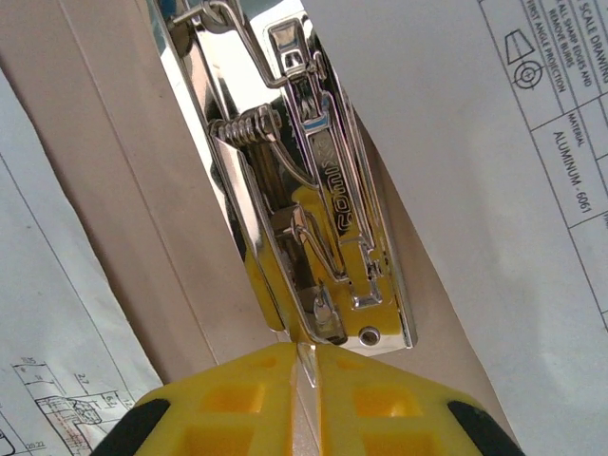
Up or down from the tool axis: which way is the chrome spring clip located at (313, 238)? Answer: up
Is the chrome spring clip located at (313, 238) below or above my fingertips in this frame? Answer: above
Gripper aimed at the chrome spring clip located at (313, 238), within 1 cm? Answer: no
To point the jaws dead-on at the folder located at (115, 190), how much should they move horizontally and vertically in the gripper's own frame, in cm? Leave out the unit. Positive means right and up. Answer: (-4.9, 3.8)
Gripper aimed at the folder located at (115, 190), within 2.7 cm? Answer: no
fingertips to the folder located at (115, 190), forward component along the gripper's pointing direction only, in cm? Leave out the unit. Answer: 2.0
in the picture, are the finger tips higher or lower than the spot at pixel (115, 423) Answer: higher
